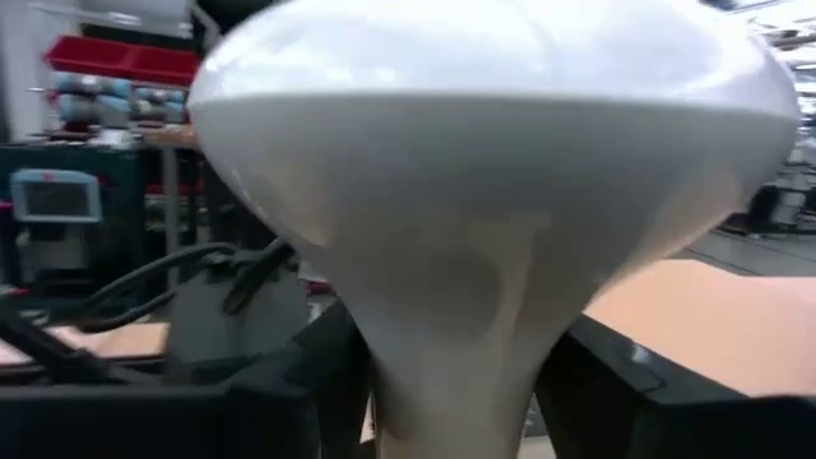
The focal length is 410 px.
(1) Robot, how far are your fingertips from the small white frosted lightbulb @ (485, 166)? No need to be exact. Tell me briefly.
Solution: From the fingertips, the distance to the small white frosted lightbulb @ (485, 166) comes to 0.06 m.
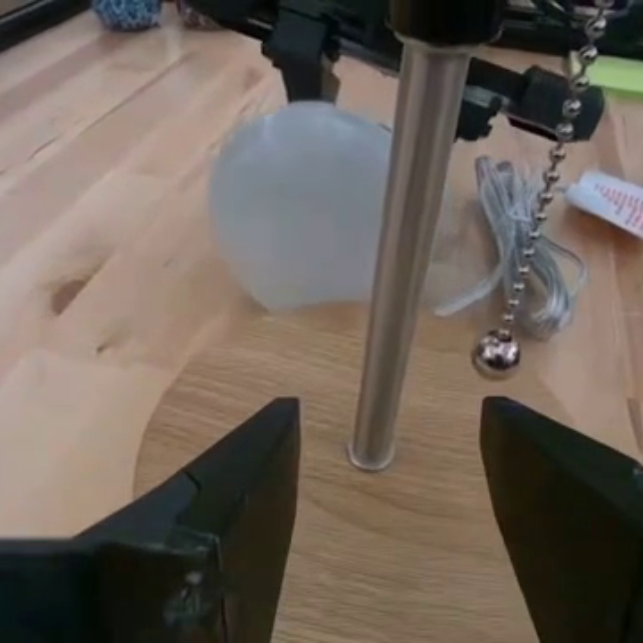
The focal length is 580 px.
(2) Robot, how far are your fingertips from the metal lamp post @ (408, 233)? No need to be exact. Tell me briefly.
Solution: From the fingertips, the distance to the metal lamp post @ (408, 233) comes to 0.04 m.
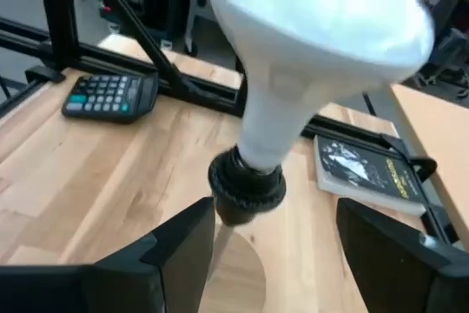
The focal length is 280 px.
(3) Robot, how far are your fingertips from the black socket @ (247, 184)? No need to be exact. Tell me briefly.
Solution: From the fingertips, the distance to the black socket @ (247, 184) comes to 0.06 m.
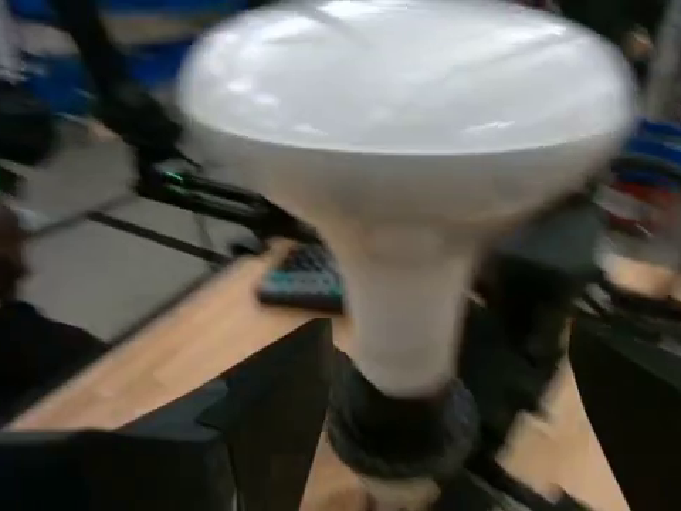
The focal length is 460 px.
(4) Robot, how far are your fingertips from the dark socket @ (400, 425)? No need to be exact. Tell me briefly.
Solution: From the fingertips, the distance to the dark socket @ (400, 425) comes to 0.08 m.
